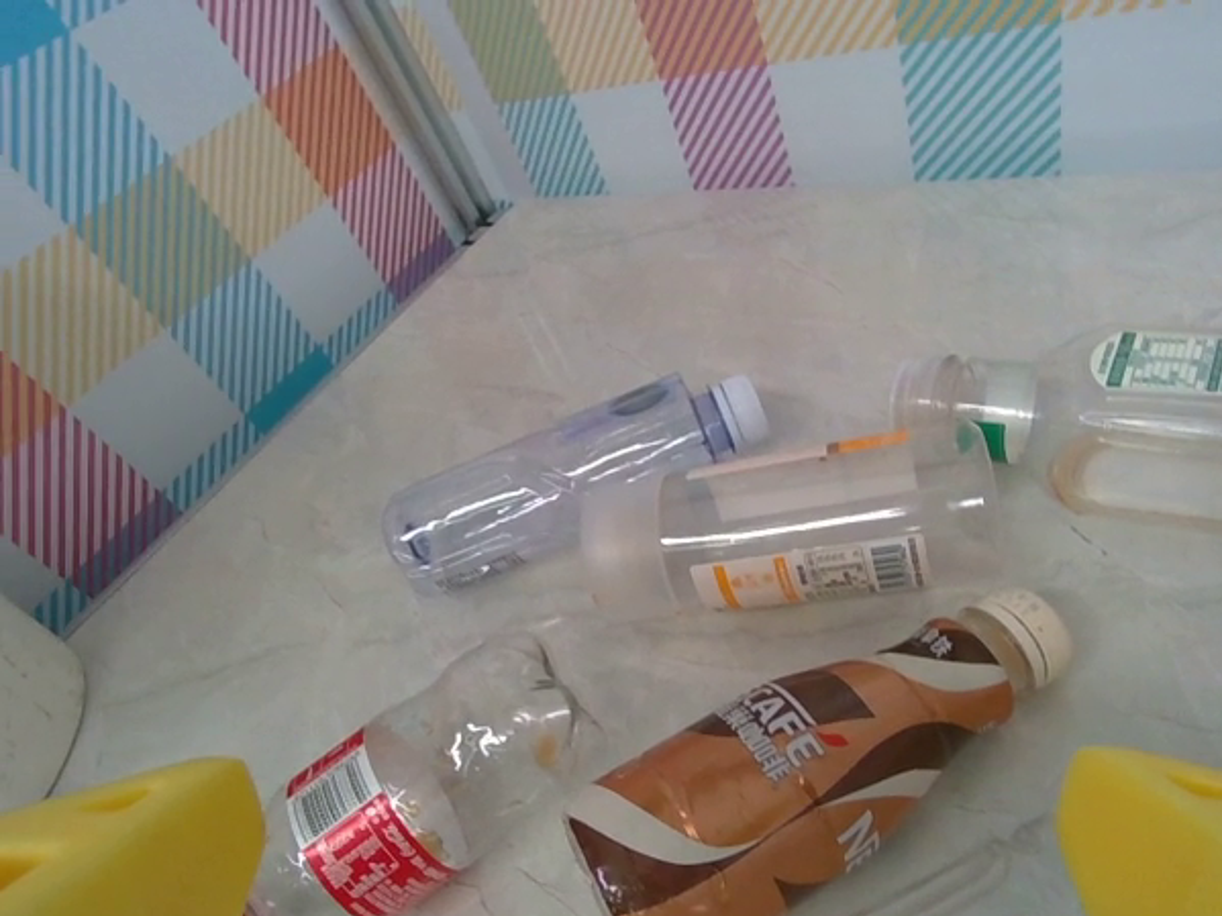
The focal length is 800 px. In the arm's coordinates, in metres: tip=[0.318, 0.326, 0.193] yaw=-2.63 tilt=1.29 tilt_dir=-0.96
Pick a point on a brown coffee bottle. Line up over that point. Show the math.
Brown coffee bottle: at (817, 786)
Going straight down, the gripper lands: below the picture
Offset right in the picture ≈ 0.003 m
Offset up in the picture ≈ 0.060 m
Picture right, in the arm's axes = (cos(yaw), sin(yaw)) = (cos(-2.63), sin(-2.63)) = (-0.872, -0.490)
Picture up, in the arm's axes = (-sin(yaw), cos(yaw)) = (0.490, -0.872)
Move = offset right * picture right + offset up * picture up = 0.003 * (-0.872, -0.490) + 0.060 * (0.490, -0.872) = (0.027, -0.054) m
New position = tip + move = (0.318, 0.326) + (0.027, -0.054) = (0.345, 0.272) m
Distance to move = sqrt(0.027^2 + (-0.054)^2) = 0.060 m
Lined up before moving (within 0.02 m)? 0.060 >= 0.02, so no
